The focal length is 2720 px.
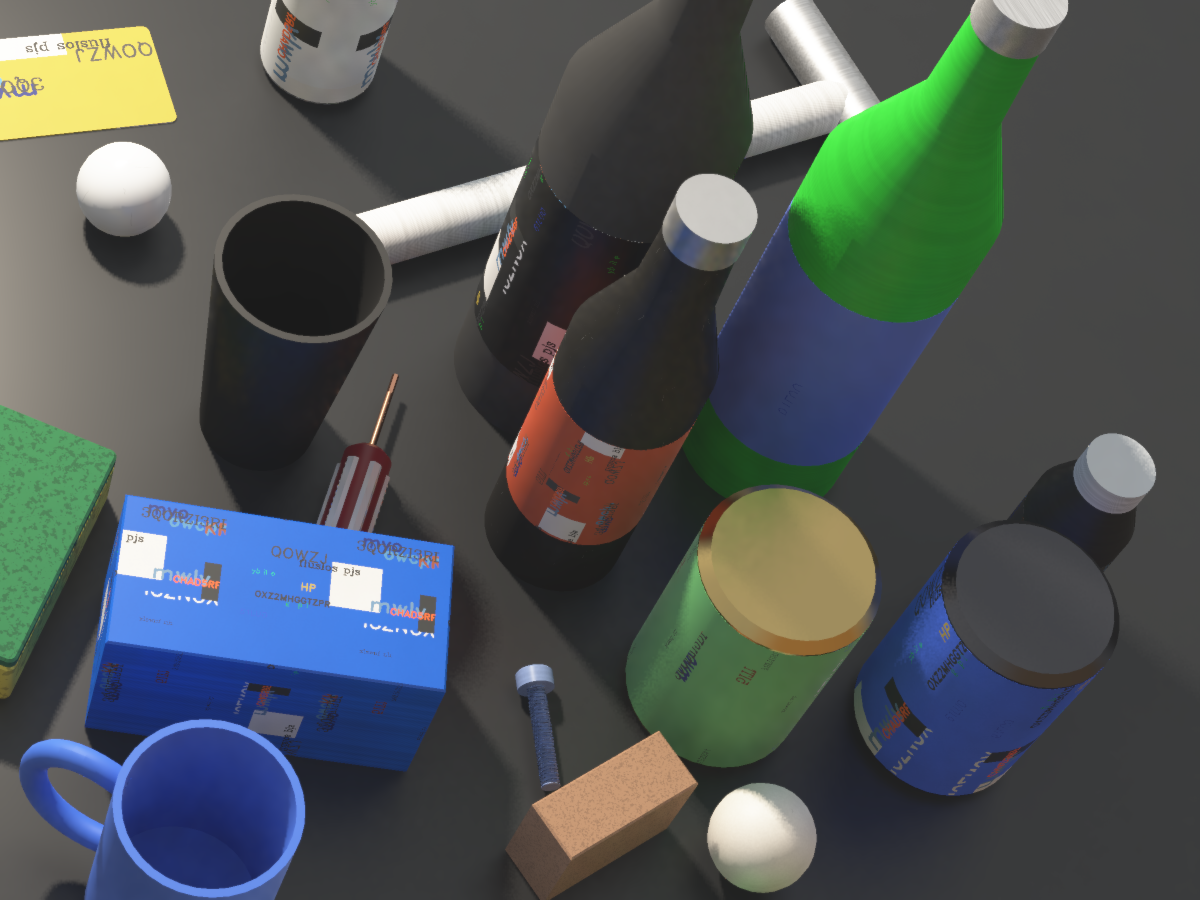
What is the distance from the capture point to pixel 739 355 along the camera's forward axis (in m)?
1.119

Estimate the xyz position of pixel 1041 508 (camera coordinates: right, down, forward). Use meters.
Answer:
(0.181, 0.024, 1.112)

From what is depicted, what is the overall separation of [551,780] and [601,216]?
0.732 ft

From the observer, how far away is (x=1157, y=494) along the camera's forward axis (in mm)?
1241

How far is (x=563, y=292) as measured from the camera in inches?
42.42

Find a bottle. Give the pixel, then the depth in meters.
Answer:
(620, 397), 1.012 meters

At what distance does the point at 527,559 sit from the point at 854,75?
0.320 meters

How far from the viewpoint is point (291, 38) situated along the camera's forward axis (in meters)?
1.195

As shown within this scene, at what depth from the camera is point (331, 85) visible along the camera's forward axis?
1.213 metres

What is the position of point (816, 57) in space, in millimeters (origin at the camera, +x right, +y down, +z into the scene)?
(103, -186, 1292)

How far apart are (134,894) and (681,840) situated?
0.242 m

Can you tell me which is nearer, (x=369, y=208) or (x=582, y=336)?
(x=582, y=336)

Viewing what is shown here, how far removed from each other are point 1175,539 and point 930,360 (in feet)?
0.449

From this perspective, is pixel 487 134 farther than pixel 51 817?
Yes

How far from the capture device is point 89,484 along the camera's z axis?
1.059m

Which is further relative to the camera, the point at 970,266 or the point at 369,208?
the point at 369,208

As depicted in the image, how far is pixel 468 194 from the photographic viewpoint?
1192 mm

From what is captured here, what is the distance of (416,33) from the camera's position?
4.152ft
